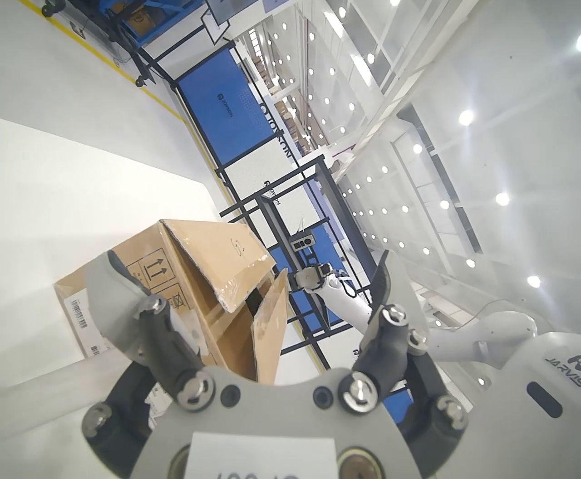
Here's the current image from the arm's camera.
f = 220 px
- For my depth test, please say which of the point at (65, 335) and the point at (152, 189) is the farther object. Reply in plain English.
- It would be the point at (152, 189).
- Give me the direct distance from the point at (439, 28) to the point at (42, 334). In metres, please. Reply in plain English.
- About 4.906 metres, straight-line.
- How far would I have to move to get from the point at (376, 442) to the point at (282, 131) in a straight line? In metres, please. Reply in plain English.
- Best guess: 3.486 metres.
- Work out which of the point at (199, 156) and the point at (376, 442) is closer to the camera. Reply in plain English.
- The point at (376, 442), by the look of it.
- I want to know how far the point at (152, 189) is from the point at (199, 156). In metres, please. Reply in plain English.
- Around 2.756 metres.
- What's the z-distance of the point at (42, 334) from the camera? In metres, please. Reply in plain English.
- It's roughly 0.202 metres from the lens.
